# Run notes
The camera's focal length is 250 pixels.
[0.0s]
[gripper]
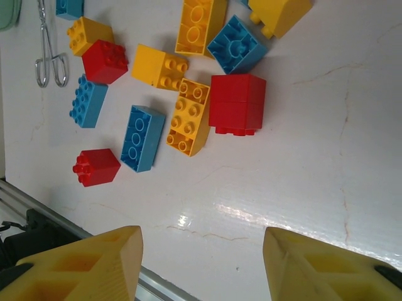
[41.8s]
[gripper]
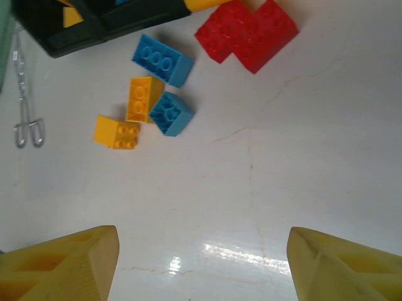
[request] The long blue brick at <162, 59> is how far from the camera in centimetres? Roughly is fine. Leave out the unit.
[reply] 25
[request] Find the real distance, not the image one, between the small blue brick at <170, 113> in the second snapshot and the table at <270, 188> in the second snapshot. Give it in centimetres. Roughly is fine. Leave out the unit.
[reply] 12
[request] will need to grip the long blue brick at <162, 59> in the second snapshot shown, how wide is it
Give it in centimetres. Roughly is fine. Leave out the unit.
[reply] 3
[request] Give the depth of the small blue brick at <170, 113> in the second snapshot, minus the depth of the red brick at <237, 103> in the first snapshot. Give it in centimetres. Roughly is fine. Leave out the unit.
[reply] 8
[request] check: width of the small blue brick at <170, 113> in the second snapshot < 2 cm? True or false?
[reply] False
